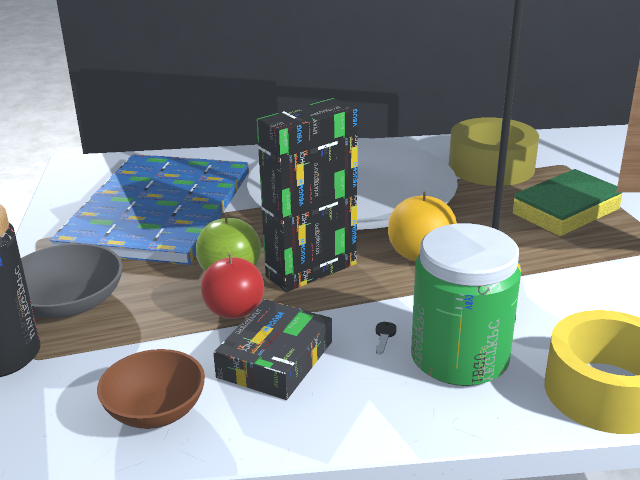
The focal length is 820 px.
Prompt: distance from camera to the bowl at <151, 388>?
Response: 0.702 meters

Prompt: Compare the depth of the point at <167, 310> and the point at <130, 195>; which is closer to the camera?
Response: the point at <167, 310>

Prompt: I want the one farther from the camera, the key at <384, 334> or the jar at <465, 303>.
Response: the key

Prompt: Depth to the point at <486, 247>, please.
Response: 0.676 meters

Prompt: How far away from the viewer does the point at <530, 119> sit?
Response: 1.471 meters

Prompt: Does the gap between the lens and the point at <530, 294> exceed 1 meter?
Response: no

